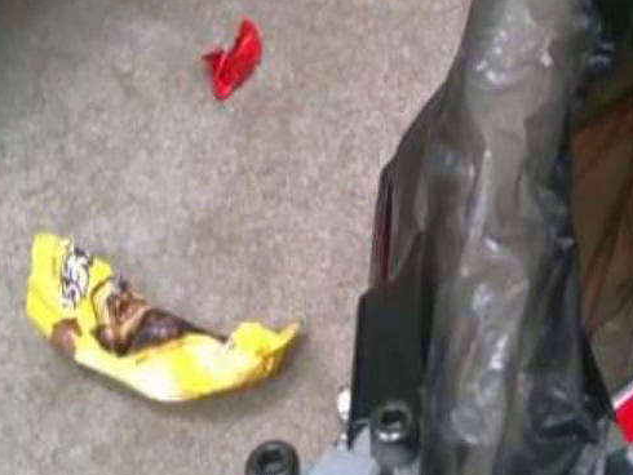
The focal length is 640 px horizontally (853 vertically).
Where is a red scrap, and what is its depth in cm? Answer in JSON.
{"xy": [230, 57], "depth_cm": 63.5}
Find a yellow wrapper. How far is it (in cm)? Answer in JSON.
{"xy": [155, 336], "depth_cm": 42.0}
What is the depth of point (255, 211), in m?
0.54
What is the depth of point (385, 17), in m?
0.69
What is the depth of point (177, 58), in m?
0.65
